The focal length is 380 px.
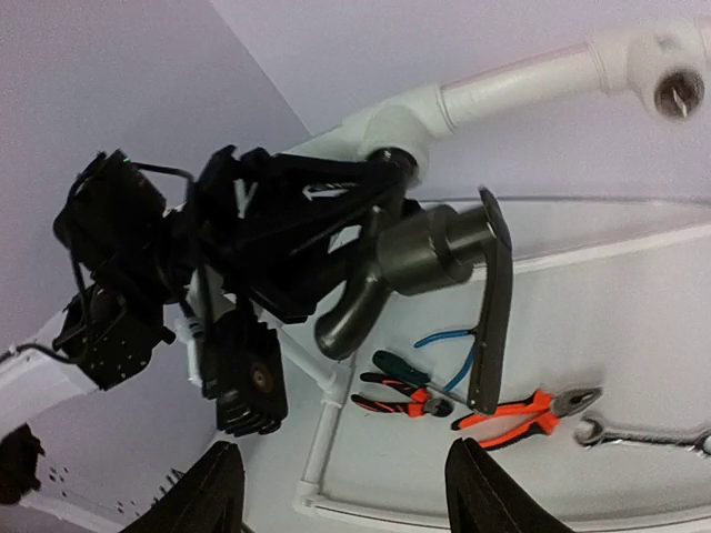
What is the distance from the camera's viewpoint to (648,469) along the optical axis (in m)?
0.286

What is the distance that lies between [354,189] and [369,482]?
443mm

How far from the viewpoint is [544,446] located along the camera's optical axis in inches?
14.81

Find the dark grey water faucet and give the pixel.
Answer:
(428, 250)

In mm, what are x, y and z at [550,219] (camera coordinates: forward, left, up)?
(586, -345, 82)

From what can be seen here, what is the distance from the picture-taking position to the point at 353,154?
0.695 feet

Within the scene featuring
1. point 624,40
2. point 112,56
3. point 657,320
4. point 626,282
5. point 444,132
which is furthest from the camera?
point 112,56

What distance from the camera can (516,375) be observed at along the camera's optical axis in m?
0.456

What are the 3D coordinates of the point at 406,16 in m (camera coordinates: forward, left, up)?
(0.485, -0.088, 0.378)

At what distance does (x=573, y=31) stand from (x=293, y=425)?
72.9 centimetres

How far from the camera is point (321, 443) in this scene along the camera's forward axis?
527 mm

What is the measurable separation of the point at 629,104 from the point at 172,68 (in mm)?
747

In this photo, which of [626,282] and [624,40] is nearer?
[624,40]

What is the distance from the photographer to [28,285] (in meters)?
0.437

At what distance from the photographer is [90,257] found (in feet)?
0.693

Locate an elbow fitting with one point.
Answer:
(672, 94)

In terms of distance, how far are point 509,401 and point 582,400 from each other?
9.8 cm

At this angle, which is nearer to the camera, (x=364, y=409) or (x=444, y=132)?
(x=444, y=132)

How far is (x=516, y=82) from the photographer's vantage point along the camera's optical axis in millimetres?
167
